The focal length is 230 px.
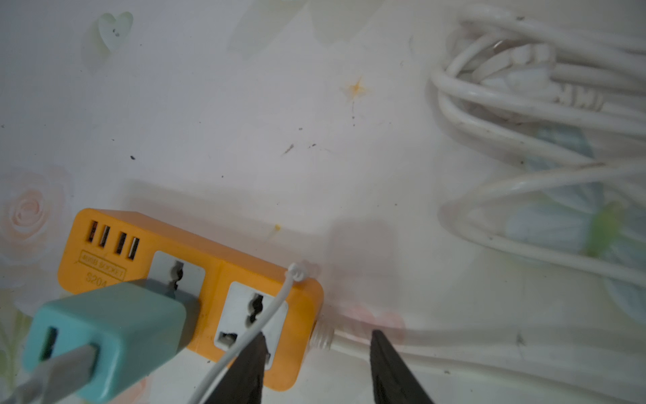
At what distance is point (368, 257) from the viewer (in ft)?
0.471

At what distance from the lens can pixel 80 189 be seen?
0.595ft

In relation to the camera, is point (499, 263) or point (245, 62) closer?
point (499, 263)

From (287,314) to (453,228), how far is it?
0.354 feet

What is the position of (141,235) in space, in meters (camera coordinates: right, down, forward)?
(-0.104, 0.013, 0.134)

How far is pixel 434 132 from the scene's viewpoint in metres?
0.144

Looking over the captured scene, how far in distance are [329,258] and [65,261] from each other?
16.6 centimetres

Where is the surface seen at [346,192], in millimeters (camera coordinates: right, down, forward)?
(19, -11, 149)

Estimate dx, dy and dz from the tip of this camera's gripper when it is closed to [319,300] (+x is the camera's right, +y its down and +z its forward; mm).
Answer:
(1, -3, 34)

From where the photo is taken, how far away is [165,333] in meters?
0.103

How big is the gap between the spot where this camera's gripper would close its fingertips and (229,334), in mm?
60

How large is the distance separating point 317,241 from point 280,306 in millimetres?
46

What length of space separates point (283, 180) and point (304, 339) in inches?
3.61

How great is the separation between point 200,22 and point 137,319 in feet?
0.656

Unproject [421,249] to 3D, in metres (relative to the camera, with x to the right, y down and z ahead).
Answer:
(0.064, 0.022, 0.139)

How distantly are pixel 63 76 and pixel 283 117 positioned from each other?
203mm

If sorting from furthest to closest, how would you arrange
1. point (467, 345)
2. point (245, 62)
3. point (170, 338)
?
point (245, 62) → point (467, 345) → point (170, 338)

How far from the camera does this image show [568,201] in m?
0.129

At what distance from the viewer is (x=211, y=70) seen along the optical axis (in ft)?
0.568

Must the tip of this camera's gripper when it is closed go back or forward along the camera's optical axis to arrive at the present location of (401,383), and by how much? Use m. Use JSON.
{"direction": "back", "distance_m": 0.029}

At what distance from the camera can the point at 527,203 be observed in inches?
5.20

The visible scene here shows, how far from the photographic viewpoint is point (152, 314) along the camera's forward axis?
0.101m

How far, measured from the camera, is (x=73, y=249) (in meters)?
0.141

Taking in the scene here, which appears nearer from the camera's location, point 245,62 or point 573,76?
point 573,76

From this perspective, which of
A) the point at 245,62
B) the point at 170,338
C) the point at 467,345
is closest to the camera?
the point at 170,338

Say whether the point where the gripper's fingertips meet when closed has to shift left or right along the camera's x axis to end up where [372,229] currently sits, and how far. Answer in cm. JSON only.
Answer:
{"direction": "right", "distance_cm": 3.5}
